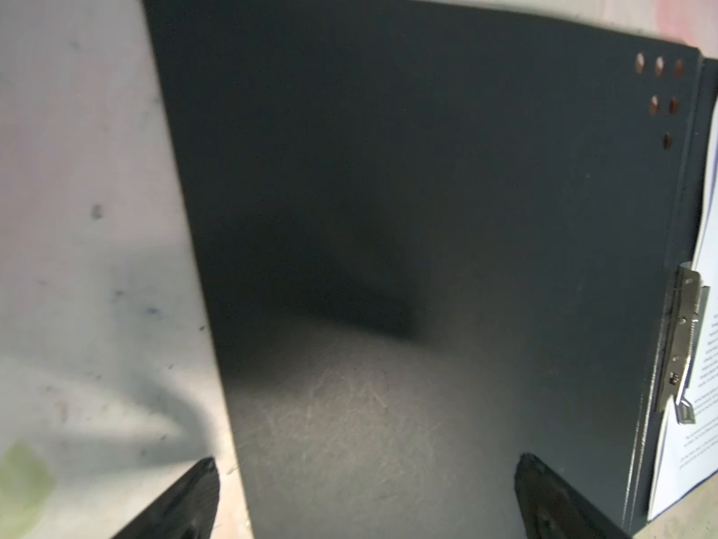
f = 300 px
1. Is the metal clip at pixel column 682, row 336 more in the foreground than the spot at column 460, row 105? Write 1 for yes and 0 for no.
0
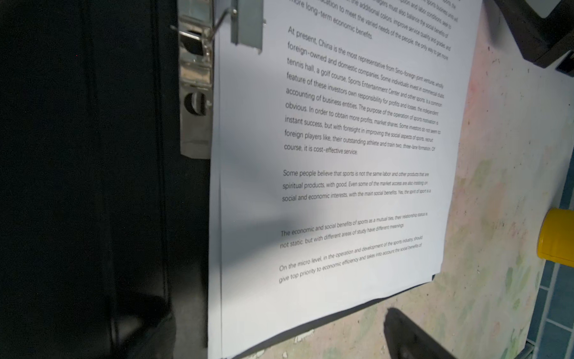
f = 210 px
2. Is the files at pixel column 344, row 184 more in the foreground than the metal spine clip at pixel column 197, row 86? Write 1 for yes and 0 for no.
0
